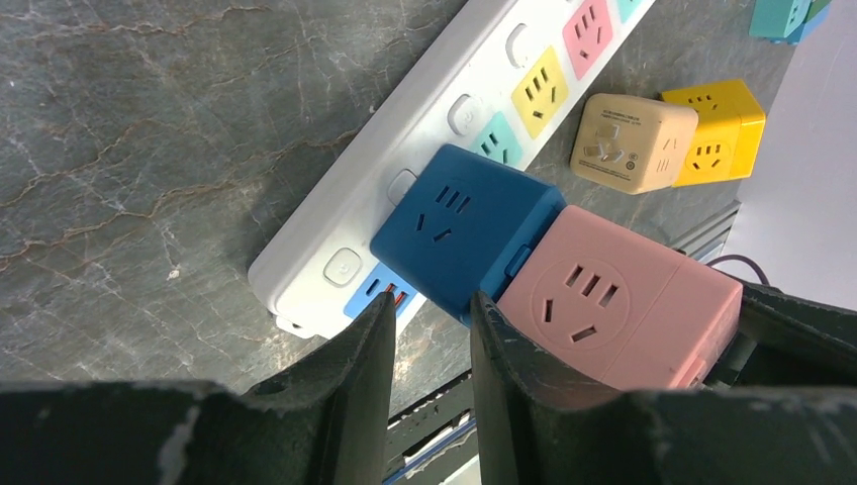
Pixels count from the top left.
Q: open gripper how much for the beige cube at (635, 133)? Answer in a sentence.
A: I'd estimate 7.3 cm.
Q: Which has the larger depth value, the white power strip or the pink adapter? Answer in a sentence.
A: The white power strip lies farther out.
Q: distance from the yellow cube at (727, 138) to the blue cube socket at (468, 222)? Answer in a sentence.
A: It comes to 26.9 cm.
